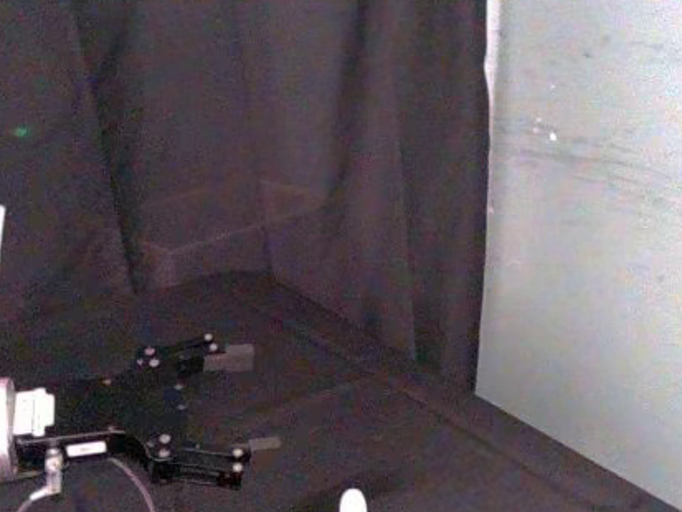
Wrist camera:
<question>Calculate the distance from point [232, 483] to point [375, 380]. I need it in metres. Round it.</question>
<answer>It's about 0.28 m.</answer>
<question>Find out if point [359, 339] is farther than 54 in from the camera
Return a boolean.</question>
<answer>False</answer>
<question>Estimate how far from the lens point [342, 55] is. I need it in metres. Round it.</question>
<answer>Around 0.84 m.</answer>
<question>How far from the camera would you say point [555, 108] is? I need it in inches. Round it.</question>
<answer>Approximately 32 in.</answer>
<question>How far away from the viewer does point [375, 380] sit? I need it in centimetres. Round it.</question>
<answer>Roughly 64 cm from the viewpoint.</answer>
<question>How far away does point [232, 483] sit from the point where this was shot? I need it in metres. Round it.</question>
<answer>It's 0.37 m away.</answer>
